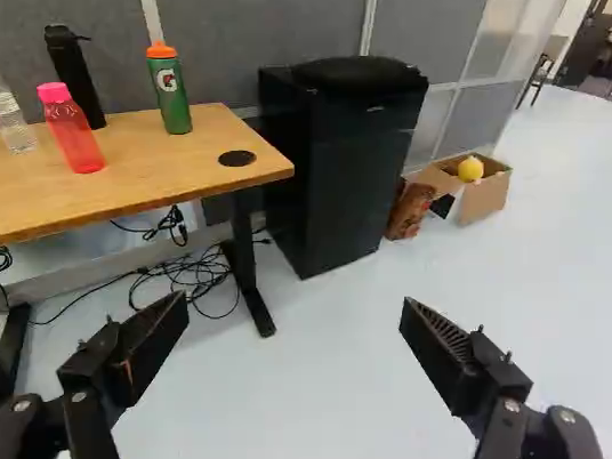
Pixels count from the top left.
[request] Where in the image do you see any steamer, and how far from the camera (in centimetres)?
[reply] I don't see the steamer anywhere in the frame.
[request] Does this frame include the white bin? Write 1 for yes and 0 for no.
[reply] 0
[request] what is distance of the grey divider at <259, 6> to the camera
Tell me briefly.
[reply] Around 96.5 centimetres.
